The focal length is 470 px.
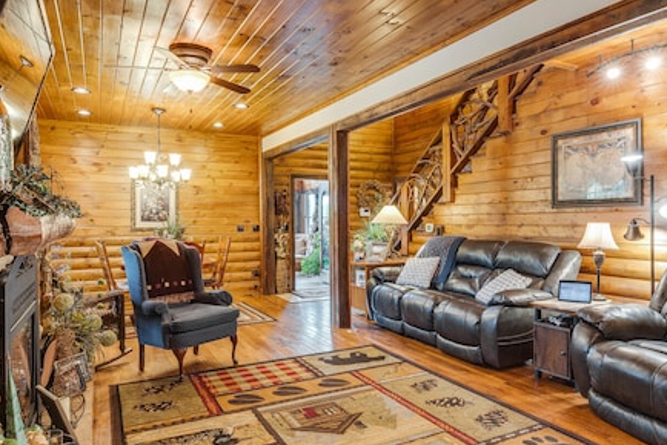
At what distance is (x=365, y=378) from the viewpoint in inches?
147

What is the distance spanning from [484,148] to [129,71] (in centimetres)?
395

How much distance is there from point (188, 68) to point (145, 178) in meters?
3.20

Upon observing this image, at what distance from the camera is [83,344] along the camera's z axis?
11.7 ft

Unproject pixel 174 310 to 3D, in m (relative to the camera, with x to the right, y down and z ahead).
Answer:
(-1.36, 0.76, 4.10)

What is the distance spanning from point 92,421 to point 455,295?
330 centimetres

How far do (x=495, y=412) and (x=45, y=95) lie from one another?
5640 mm

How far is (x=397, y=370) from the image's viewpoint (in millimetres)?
3900

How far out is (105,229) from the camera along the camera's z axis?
273 inches

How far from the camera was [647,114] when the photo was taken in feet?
12.8

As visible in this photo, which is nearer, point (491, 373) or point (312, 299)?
point (491, 373)

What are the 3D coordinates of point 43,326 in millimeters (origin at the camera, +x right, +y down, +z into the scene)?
(-1981, 710, 3317)

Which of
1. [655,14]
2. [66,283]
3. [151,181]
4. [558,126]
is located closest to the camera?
[655,14]

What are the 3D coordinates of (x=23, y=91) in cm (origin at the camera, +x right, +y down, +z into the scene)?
(-153, -65, 237)

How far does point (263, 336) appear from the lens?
5153 millimetres

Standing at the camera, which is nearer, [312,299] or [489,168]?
[489,168]

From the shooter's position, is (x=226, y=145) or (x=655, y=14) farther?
(x=226, y=145)

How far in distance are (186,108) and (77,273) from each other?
9.58ft

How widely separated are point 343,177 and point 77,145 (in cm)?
408

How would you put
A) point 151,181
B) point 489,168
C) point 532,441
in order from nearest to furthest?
point 532,441, point 489,168, point 151,181

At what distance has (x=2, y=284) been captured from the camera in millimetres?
1997

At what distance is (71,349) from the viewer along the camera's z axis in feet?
10.9

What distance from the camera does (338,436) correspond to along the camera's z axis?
2765mm
